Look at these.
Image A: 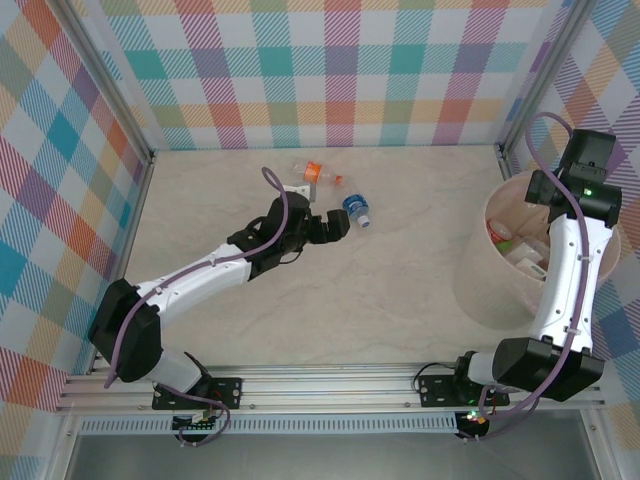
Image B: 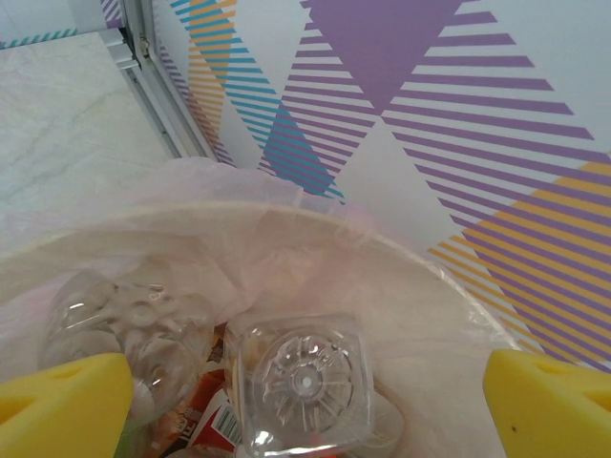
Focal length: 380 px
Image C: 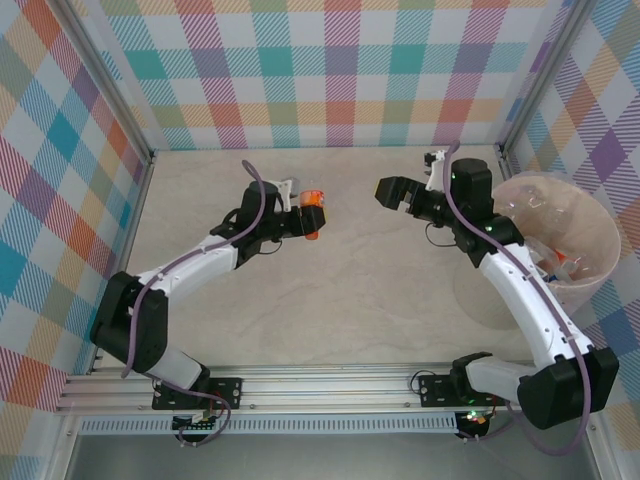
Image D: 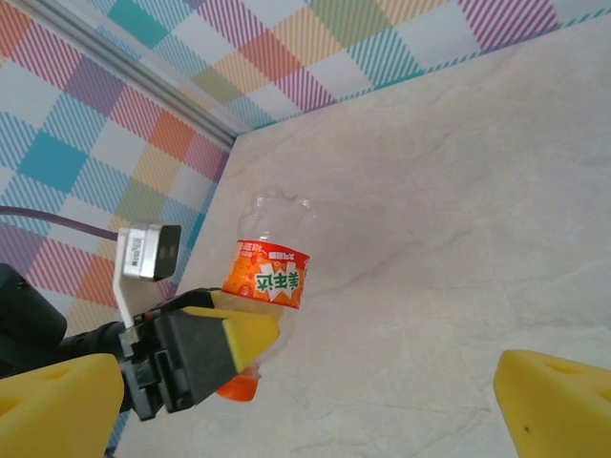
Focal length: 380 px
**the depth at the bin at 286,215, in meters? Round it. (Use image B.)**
0.15 m

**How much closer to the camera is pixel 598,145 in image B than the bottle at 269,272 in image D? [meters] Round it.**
0.11 m

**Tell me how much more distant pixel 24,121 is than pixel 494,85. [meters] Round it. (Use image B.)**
0.26 m

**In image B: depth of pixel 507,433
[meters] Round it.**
0.09 m

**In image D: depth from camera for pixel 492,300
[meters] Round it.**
0.36 m

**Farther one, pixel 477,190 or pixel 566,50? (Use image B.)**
pixel 477,190

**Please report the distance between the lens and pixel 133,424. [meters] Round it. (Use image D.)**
0.69 m

